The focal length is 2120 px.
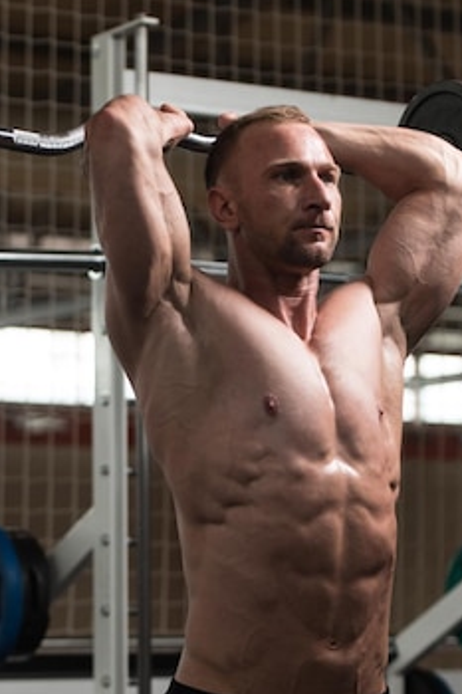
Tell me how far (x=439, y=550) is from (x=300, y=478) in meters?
6.78

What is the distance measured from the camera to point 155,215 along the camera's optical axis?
210cm

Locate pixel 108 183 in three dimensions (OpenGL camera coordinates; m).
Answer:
(-0.12, 0.16, -2.10)

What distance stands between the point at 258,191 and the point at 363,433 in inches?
10.5

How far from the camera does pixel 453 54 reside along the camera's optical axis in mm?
7495

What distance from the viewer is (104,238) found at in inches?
83.5

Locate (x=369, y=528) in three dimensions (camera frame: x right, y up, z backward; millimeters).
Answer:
(139, -182, -2125)

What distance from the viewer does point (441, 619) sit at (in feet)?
13.8

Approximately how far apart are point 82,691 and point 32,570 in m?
0.54

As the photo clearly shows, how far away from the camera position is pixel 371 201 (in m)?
7.49

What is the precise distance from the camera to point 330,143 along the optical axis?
7.63 feet

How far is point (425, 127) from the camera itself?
8.49 feet

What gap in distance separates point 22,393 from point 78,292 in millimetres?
860

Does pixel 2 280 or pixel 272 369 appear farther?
pixel 2 280

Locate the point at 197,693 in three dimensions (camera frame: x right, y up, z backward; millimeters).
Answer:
(-33, -337, -2055)

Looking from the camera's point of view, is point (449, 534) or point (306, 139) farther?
point (449, 534)

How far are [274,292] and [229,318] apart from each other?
86mm

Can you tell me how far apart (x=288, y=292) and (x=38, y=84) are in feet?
16.6

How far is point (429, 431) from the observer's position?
6889 mm

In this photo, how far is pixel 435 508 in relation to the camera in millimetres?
8112

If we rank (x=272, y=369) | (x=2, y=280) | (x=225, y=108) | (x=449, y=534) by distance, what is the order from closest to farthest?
(x=272, y=369) < (x=225, y=108) < (x=2, y=280) < (x=449, y=534)

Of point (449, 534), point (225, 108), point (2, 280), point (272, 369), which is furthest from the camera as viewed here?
point (449, 534)

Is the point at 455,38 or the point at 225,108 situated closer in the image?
the point at 225,108
